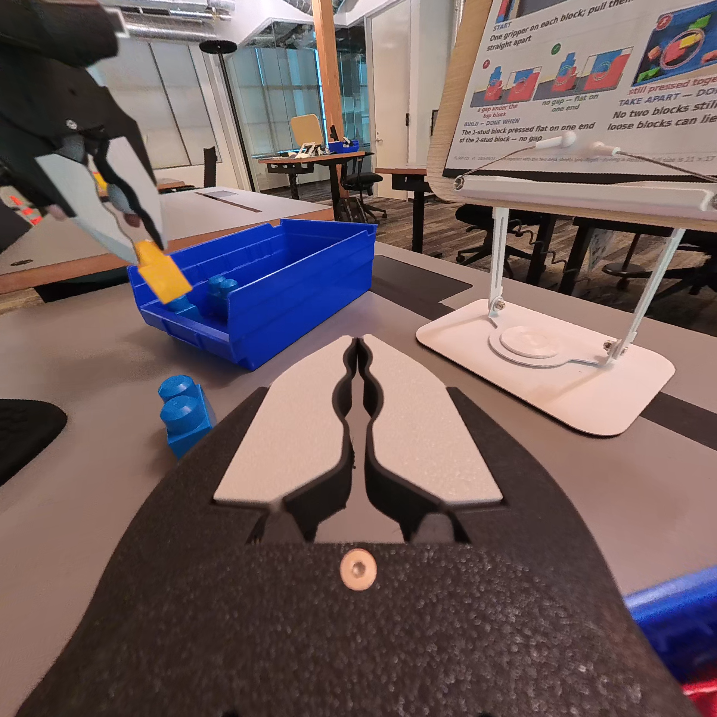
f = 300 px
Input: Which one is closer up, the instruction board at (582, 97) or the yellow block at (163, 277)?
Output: the instruction board
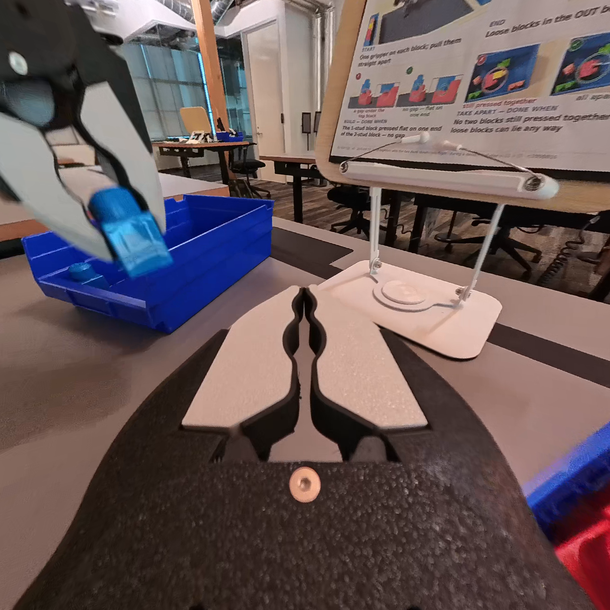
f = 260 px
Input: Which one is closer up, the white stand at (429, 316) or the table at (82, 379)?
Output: the table
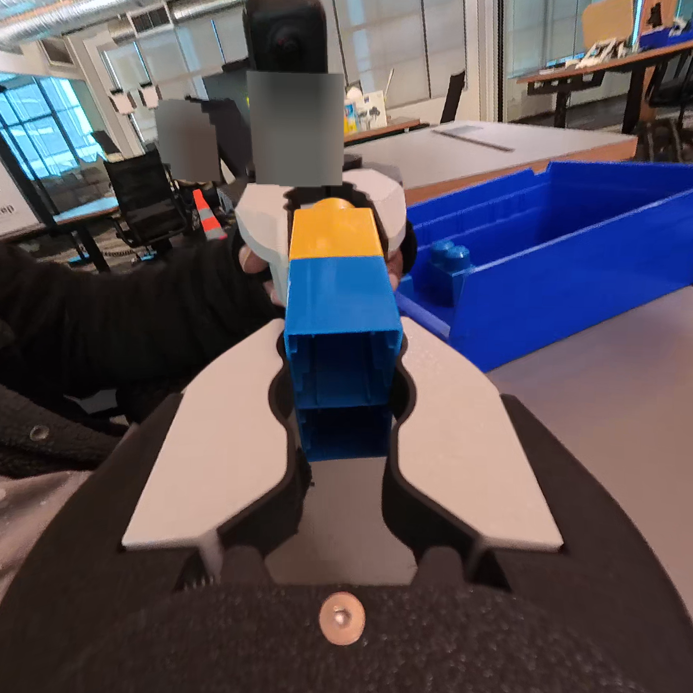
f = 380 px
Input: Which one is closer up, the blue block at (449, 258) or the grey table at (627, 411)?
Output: the grey table
